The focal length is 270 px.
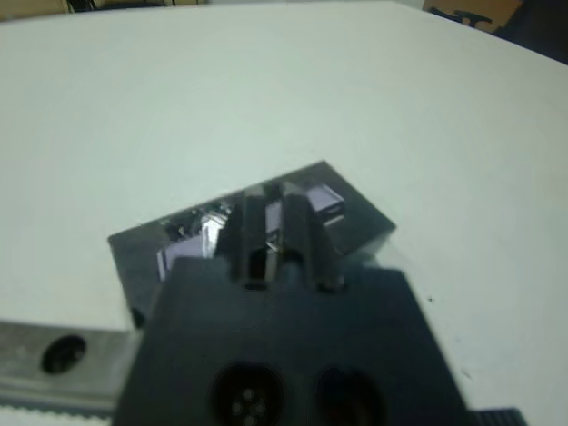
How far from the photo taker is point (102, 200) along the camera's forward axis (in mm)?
150

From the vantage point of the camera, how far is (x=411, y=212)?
0.172 metres

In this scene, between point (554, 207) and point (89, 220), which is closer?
point (89, 220)

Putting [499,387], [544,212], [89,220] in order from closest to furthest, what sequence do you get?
1. [499,387]
2. [89,220]
3. [544,212]

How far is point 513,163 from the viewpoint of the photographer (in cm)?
22.5

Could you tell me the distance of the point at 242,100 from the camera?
256 mm

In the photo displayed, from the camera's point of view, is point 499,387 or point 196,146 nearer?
point 499,387

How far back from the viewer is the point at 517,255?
157 mm

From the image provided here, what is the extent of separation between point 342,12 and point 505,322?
0.676m

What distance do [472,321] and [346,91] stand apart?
0.814 feet

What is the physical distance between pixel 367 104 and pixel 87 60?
1.030 ft

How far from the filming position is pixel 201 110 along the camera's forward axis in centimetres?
23.6

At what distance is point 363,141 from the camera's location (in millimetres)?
227

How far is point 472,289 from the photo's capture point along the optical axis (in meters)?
0.138

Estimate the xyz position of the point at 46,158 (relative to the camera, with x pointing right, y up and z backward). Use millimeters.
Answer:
(-159, 37, -170)

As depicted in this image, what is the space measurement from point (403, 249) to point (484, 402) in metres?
0.072

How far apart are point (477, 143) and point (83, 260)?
0.301m

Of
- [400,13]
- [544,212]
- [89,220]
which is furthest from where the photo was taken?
[400,13]

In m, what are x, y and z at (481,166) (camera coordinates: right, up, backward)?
(0.153, 0.036, -0.216)

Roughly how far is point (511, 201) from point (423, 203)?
0.218ft

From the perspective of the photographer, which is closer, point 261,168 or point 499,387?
point 499,387

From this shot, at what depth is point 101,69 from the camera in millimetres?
276

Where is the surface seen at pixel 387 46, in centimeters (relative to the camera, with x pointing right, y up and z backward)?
(16.4, 26.3, -43.2)
